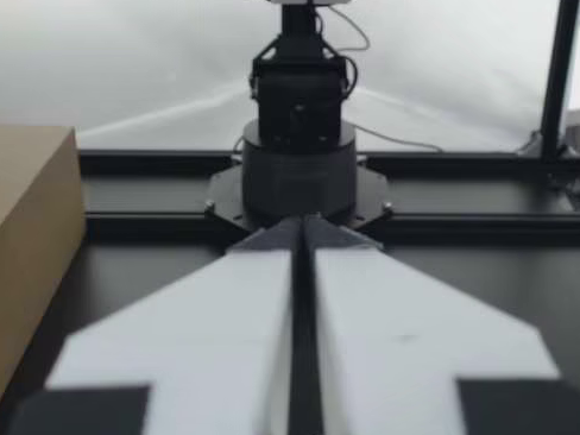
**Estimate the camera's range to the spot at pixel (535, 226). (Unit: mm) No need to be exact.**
793 mm

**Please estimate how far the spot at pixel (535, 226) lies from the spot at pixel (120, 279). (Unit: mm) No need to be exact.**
427 mm

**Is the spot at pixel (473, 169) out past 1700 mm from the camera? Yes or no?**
no

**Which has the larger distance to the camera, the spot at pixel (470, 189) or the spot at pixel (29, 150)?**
the spot at pixel (470, 189)

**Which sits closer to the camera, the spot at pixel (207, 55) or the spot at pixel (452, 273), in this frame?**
the spot at pixel (452, 273)

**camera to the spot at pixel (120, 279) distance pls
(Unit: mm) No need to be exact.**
731 mm

